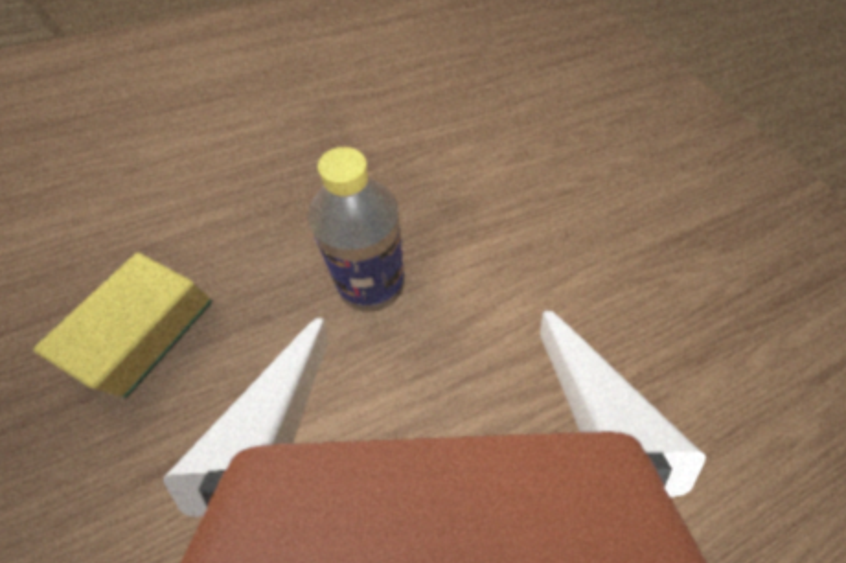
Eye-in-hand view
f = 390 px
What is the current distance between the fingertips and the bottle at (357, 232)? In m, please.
0.126 metres
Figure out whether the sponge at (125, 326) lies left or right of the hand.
left
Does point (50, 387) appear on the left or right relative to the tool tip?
left
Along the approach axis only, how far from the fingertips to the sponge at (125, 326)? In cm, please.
12.6 centimetres
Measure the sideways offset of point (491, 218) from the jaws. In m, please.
right: 0.068 metres
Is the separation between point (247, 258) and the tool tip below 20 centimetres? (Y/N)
N
